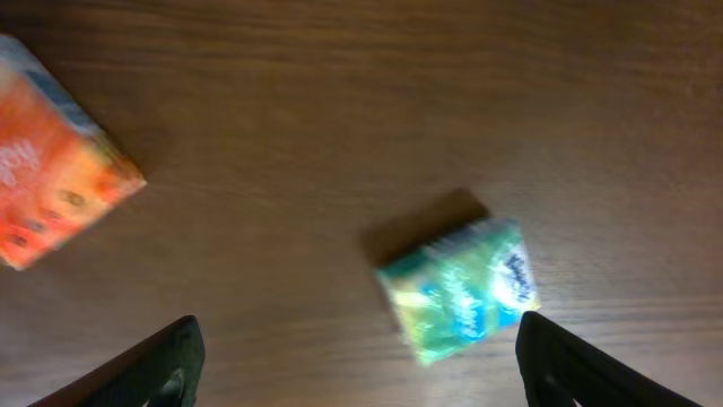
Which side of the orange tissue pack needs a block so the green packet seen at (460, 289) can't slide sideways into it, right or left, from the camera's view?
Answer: Right
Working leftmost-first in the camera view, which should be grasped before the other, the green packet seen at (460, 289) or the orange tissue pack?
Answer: The orange tissue pack
